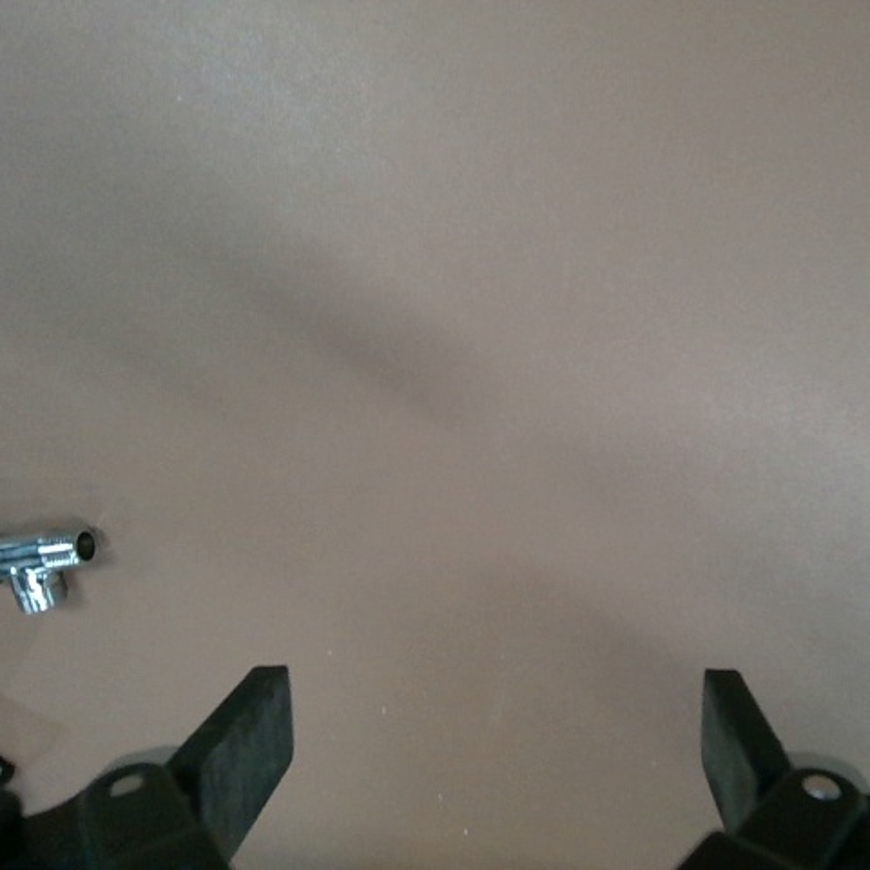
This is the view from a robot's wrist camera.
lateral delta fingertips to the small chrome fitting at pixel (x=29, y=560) 22.9cm left.
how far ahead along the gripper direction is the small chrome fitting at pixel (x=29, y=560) 16.1cm.
